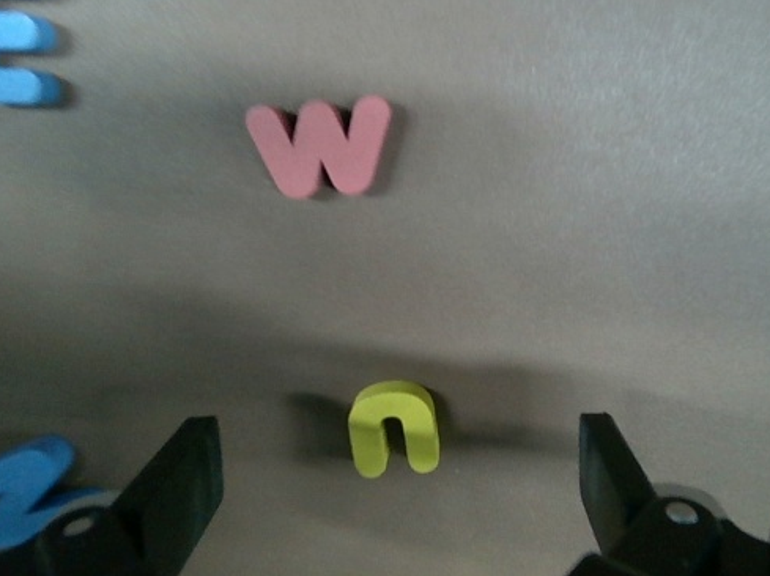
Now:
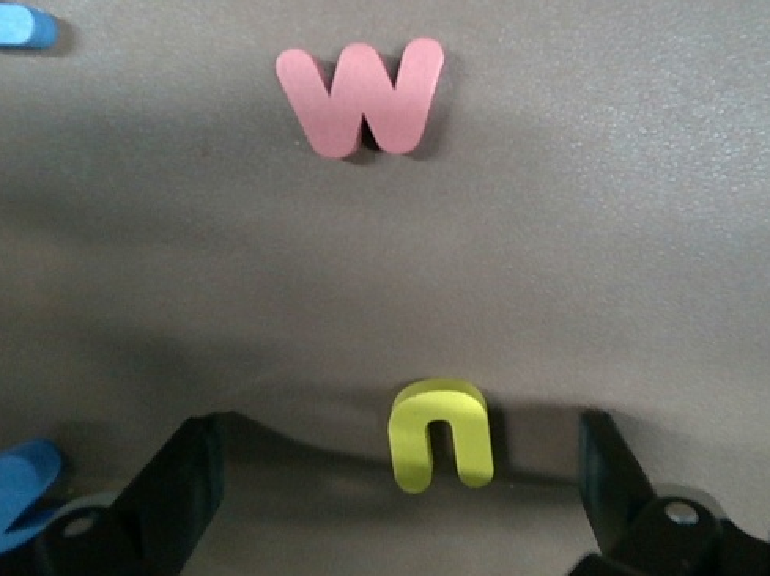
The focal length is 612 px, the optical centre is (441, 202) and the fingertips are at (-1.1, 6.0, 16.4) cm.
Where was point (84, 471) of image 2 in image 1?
[94, 460]
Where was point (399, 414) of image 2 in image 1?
[357, 412]
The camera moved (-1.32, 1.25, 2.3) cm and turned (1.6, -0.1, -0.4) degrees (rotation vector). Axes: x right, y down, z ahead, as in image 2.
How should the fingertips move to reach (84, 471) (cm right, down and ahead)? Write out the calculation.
Match in image 1: (94, 460)
Lens distortion: small
With the camera's turn undone = (94, 460) rotated by (-1.6, 0.1, 0.4) degrees = (89, 478)
Disparity in y = 478 - 471 = 7 px, too small to triangulate
Depth ~ 14.9 cm
Right of the camera ~ -8.8 cm
Down from the camera ~ 6.7 cm
From the fingertips = (right, down, depth) - fingertips = (-8.8, 6.7, 14.9) - (-1.1, 6.0, 16.4) = (-7.7, 0.7, -1.5) cm
Is that point where the fingertips would close? no
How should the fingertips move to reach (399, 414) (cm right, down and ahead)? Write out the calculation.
Match in image 1: (357, 412)
Lens distortion: small
With the camera's turn undone = (357, 412) rotated by (-1.6, 0.1, 0.4) degrees = (356, 431)
Disparity in x = 356 - 399 = -43 px
Pixels from centre = 356 - 441 = -85 px
Depth = (focal length * move right - pixels from centre * move ahead) / disparity = (612 * (-1.32) - (-85) * 2.3) / (-43) = (-807.84 - (-195.5)) / (-43) = -612.34 / (-43) = 14.2 cm
Right of the camera = (x - centre x) * depth / focal length = (399 - 441) * 14.2 / 612 = -1.0 cm
Down from the camera = (y - centre y) * depth / focal length = (414 - 202) * 14.2 / 612 = 4.9 cm
From the fingertips = (right, down, depth) - fingertips = (-1.0, 4.9, 14.2) - (-1.1, 6.0, 16.4) = (0.1, -1.1, -2.2) cm
Is that point where the fingertips would close? maybe
